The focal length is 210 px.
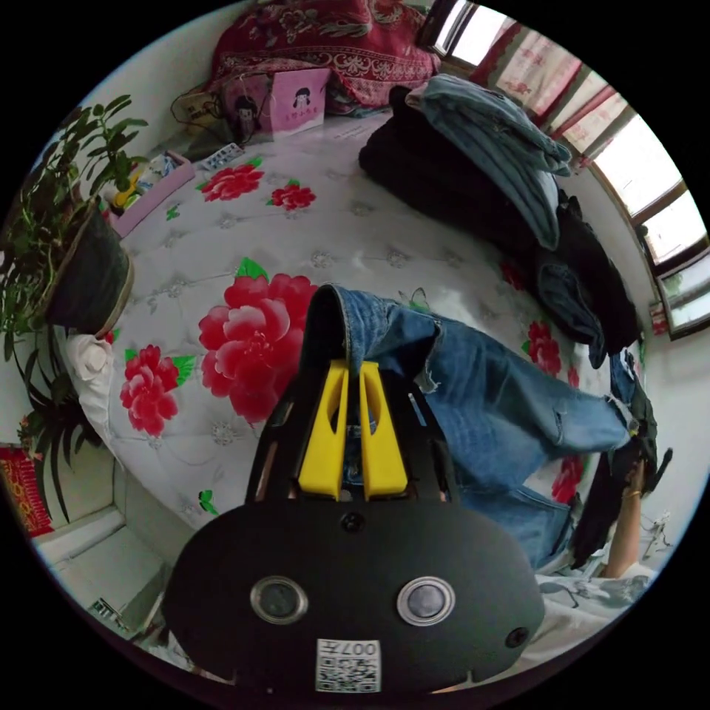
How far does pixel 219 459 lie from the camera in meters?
0.214

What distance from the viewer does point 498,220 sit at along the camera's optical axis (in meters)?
0.286

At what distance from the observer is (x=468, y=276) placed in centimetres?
33.5

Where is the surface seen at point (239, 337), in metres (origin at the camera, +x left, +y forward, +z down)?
(0.156, 0.247, -0.029)

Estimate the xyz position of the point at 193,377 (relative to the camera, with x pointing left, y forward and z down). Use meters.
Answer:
(0.222, 0.227, 0.024)

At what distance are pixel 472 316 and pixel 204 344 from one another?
1.364 feet

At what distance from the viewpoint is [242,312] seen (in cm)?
25.2

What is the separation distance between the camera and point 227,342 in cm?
24.3

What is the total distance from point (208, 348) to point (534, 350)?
57.9 centimetres

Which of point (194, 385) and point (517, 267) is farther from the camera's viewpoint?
point (517, 267)

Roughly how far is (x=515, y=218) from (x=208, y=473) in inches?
25.11

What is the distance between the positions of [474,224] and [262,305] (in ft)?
1.355

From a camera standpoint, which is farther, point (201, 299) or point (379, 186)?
point (379, 186)

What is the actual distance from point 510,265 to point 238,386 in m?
0.572

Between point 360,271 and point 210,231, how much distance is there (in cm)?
27.3

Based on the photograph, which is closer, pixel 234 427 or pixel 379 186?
pixel 234 427

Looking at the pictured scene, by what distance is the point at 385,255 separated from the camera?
0.308 meters

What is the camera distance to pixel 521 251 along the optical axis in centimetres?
32.2

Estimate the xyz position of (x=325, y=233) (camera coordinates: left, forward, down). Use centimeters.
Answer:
(5.3, 29.4, -20.1)

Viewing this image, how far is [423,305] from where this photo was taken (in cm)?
30.4

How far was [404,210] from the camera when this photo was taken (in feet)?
1.104
